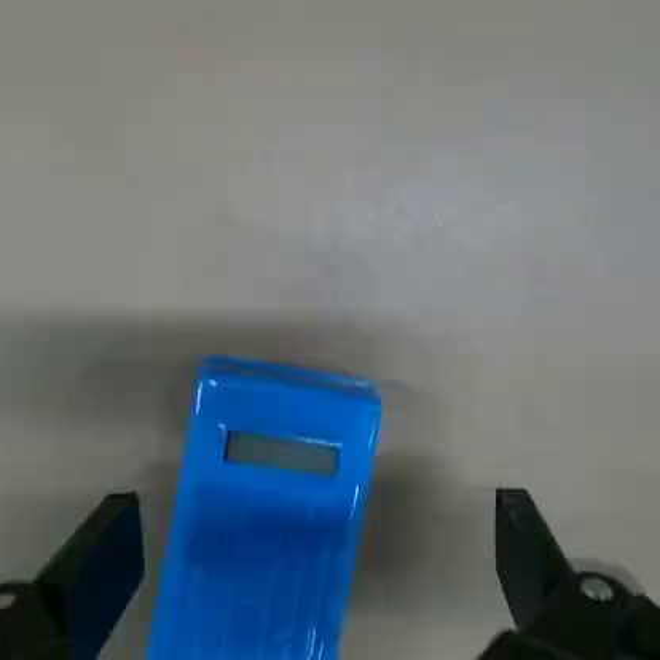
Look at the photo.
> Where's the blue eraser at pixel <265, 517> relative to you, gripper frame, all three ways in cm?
left: 1.7 cm, down: 1.1 cm and forward: 1.0 cm
